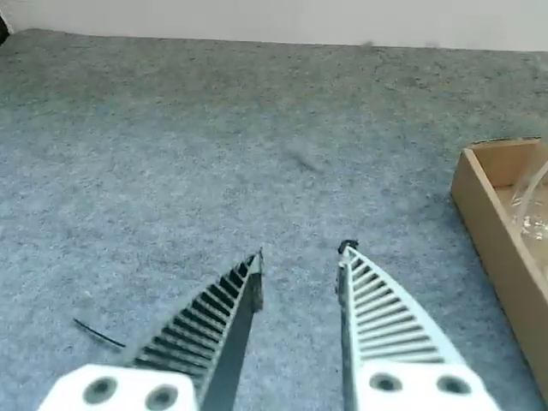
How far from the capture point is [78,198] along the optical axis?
0.997 feet

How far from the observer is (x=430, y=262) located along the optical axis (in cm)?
24.3

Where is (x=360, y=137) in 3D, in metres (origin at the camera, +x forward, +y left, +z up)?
(0.322, -0.072, 0.056)

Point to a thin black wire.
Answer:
(96, 334)

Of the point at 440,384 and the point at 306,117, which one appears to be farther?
the point at 306,117

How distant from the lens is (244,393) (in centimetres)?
20.3

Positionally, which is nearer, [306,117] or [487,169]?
[487,169]

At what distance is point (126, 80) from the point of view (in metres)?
0.41

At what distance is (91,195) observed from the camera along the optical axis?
1.000ft

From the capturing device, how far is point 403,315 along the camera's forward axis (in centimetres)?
9.5

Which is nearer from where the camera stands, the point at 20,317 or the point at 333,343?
the point at 333,343

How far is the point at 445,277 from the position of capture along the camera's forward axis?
0.24 m

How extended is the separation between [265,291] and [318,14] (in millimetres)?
307

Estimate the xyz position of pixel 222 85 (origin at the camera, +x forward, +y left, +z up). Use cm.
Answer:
(38.9, 5.2, 12.0)

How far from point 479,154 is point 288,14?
0.26m

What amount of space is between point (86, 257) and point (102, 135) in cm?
13.3

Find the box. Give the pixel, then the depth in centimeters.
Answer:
(487, 223), 22.5 centimeters

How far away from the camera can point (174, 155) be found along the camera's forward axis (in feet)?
1.07

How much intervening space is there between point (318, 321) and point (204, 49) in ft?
1.11
